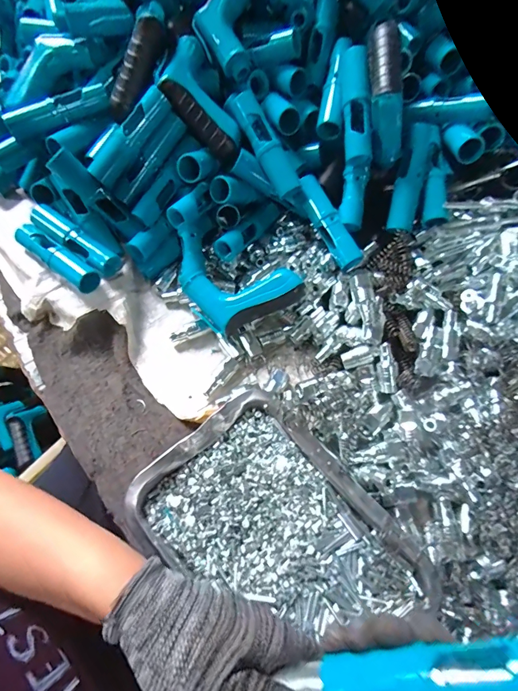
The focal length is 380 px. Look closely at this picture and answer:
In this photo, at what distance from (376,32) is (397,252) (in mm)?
239

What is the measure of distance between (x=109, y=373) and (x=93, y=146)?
0.280m

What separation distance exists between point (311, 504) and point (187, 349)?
8.89 inches

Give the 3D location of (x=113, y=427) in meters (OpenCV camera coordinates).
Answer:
(-0.157, 0.088, 0.409)

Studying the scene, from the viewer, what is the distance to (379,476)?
358mm

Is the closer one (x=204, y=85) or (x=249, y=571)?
(x=249, y=571)

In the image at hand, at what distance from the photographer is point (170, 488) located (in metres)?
0.364

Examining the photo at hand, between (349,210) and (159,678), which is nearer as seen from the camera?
(159,678)

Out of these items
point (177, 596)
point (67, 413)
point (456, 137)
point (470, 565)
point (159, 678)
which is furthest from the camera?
point (456, 137)

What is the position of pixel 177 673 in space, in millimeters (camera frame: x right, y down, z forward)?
(-43, 174, 201)

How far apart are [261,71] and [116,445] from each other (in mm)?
461

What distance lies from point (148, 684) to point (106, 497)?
0.197 meters

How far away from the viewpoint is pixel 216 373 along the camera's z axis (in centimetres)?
43.3

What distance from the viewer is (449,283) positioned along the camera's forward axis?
1.454 feet

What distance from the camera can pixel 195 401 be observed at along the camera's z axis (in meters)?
0.428

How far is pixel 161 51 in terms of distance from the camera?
0.438 m

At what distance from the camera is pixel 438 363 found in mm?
401

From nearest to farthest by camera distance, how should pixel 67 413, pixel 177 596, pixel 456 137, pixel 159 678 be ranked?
pixel 159 678, pixel 177 596, pixel 67 413, pixel 456 137

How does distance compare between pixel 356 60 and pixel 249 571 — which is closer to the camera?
pixel 249 571

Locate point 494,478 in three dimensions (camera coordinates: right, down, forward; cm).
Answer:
(21.9, 12.4, 35.2)

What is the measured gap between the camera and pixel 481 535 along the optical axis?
34.1 centimetres

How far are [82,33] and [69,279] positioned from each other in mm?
300

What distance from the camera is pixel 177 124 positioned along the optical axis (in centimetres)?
44.9
